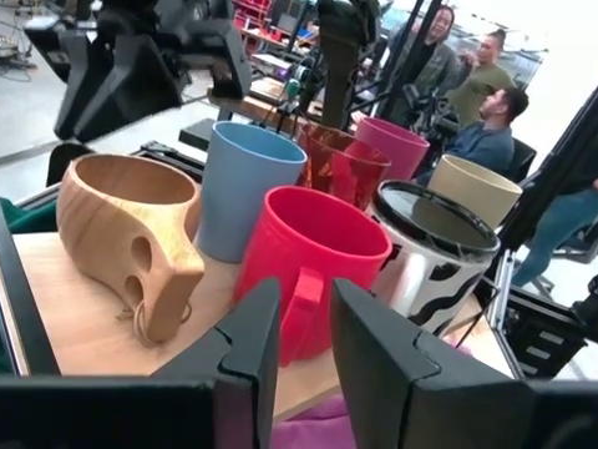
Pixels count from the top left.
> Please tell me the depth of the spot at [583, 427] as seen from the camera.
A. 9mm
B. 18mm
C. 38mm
C
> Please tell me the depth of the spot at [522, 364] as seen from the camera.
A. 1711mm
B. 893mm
B
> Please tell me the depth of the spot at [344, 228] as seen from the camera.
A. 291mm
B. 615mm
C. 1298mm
A
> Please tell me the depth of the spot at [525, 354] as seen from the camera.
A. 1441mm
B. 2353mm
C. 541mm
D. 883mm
D
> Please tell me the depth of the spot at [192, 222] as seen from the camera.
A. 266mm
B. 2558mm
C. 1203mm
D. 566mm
A
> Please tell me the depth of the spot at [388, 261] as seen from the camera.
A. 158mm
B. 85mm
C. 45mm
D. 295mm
D
